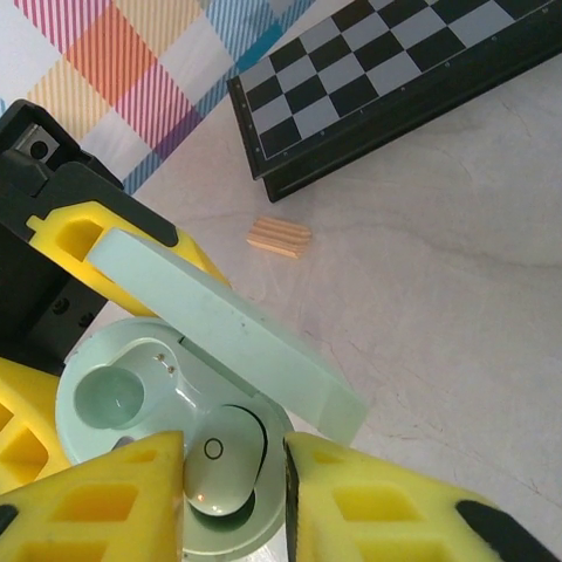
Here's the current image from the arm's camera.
Q1. Can you estimate how wide the earbud actually is? In centimetres, please.
A1. 1.5 cm

Q2. Give me the longest visible dimension of the earbud. In centimetres, please.
A2. 2.2 cm

Q3. Camera-to-earbud range? In centimetres, please.
A3. 9.5 cm

